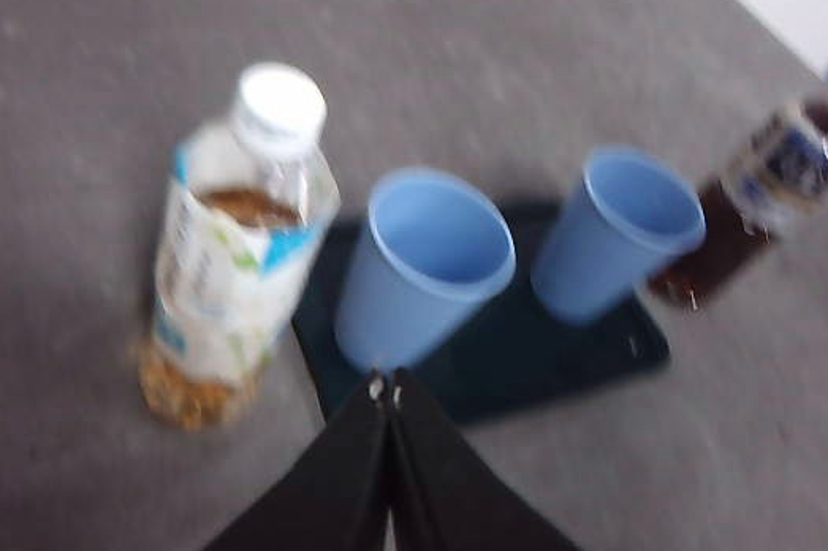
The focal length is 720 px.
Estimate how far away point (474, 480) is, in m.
0.085
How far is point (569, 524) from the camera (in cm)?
41.5
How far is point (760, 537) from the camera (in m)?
0.452
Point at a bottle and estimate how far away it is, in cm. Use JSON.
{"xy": [254, 198], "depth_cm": 26.6}
